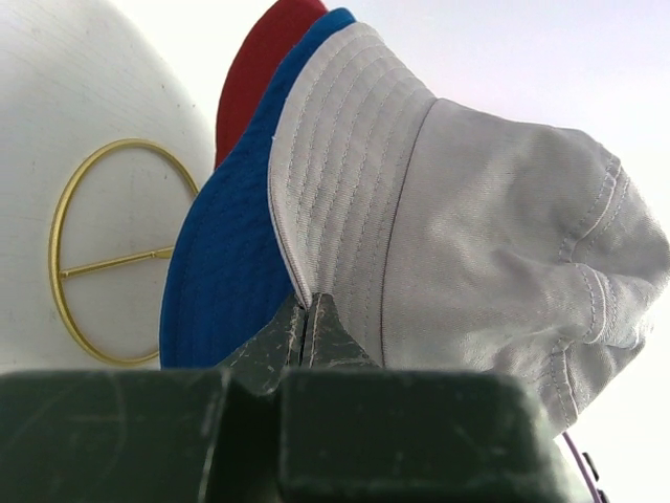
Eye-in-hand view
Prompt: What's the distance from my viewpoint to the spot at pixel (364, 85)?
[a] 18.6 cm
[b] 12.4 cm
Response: a

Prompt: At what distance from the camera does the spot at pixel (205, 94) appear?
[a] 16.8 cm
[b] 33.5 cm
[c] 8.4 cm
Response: b

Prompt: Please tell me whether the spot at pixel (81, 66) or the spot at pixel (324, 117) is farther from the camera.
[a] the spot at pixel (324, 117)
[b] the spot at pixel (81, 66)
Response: b

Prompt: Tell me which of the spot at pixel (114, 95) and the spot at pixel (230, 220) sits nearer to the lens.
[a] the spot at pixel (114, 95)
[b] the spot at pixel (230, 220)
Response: b

